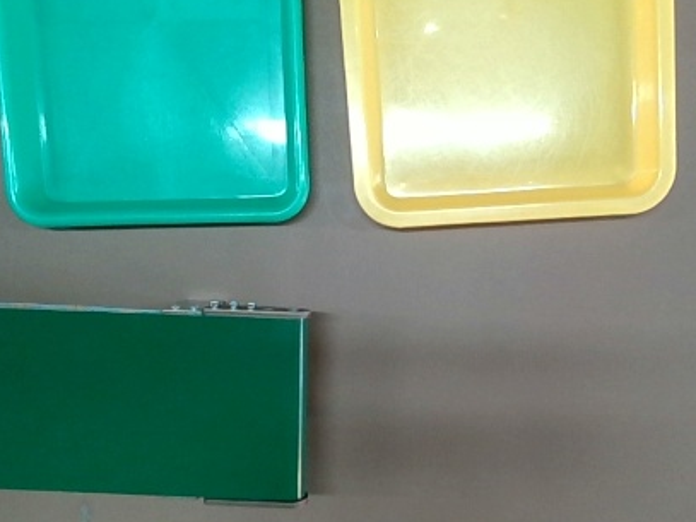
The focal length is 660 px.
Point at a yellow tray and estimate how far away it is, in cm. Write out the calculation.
Position in the image: (508, 21)
Edge pixels: (345, 61), (672, 55)
Span in the image = √((672 - 345)² + (61 - 55)²) = 327 px
Actual span ≈ 26.5 cm
Depth = focal length · actual span / span in the image = 660 · 26.5 / 327 = 53.5 cm
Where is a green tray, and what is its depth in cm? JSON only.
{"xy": [146, 9], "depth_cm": 54.9}
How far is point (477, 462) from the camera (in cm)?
59.9
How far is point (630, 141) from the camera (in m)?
0.561
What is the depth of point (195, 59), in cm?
55.4
